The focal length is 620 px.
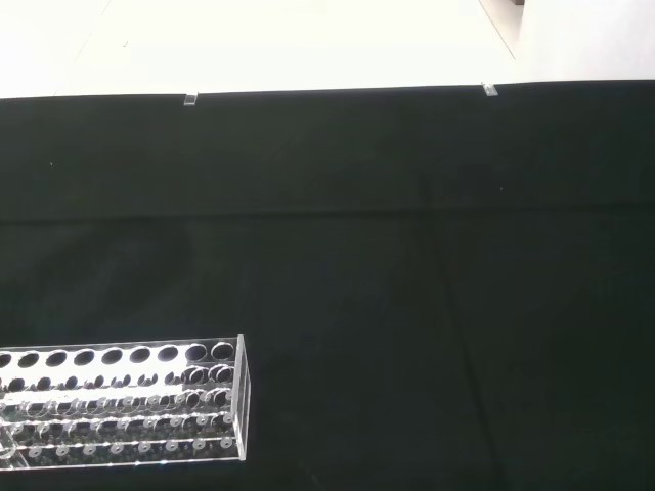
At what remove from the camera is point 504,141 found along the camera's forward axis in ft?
3.079

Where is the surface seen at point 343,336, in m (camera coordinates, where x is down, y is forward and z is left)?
(0.094, 0.652, -0.013)

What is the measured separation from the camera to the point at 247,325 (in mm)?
663

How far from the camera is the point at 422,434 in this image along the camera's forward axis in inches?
22.25

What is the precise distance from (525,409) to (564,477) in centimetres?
6.9

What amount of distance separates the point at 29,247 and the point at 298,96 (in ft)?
1.618

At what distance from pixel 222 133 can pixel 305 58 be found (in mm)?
1430

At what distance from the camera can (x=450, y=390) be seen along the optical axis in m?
0.600

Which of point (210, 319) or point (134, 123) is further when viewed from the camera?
point (134, 123)

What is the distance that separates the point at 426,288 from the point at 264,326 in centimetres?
18.7

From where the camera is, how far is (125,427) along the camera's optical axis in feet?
1.765

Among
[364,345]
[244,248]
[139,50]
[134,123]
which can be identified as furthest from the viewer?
[139,50]

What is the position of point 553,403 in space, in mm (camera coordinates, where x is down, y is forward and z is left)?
(147, 589, -208)

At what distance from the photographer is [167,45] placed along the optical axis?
2.417 m

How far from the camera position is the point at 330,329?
0.659 metres

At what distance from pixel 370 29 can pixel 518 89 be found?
1.539 metres

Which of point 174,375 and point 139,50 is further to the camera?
point 139,50

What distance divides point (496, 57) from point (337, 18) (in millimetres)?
690

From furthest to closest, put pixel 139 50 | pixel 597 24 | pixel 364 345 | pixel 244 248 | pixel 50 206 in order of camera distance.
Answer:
pixel 139 50 → pixel 597 24 → pixel 50 206 → pixel 244 248 → pixel 364 345

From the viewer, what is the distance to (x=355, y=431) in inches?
22.33

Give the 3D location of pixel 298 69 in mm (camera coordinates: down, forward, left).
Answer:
(-635, 2238, 115)

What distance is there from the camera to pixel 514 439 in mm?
561

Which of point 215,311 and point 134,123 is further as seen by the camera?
point 134,123
